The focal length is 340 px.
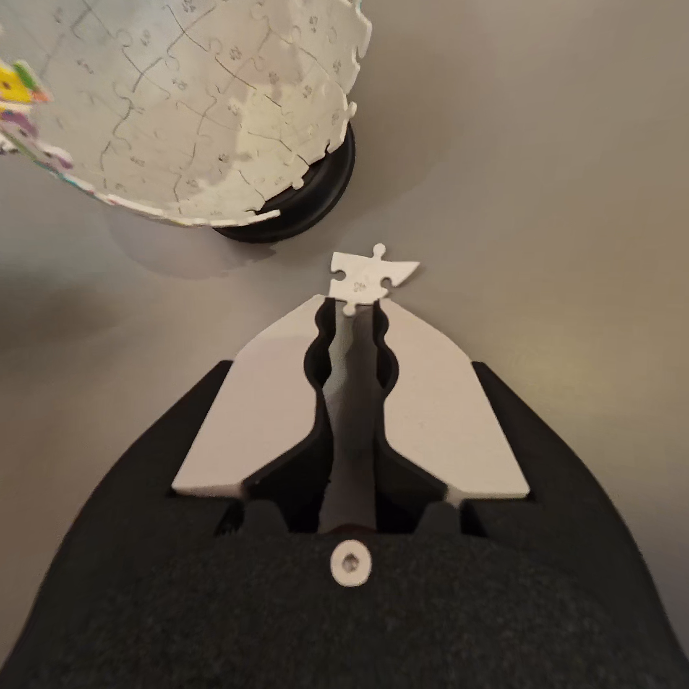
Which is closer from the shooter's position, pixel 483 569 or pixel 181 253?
pixel 483 569

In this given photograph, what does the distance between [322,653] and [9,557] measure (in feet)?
0.689

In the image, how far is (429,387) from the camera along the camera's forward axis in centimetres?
8.5

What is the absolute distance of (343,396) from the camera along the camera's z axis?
15.3 cm

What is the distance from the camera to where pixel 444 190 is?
0.513ft

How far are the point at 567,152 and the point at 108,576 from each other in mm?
207

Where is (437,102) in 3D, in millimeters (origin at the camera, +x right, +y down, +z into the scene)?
(47, -122, 162)

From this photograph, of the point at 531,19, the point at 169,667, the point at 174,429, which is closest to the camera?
the point at 169,667

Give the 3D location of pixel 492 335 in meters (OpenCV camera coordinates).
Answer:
(0.065, -0.004, 0.145)

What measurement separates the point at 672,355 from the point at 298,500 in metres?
0.155

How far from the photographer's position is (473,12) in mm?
165

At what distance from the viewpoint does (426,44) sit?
6.58 inches

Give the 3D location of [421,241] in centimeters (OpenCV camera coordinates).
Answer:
(3.7, -4.9, 15.5)

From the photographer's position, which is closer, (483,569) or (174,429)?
(483,569)

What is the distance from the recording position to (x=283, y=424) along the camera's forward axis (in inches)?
3.00

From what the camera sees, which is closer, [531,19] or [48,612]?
[48,612]

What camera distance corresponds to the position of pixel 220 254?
0.173m

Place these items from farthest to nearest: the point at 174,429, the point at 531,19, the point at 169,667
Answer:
the point at 531,19
the point at 174,429
the point at 169,667

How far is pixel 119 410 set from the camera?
17.1cm

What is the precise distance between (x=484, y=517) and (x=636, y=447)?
115 millimetres

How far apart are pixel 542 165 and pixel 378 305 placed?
0.359 feet

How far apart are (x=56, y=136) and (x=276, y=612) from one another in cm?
16.4

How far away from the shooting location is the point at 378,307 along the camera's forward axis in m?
0.118
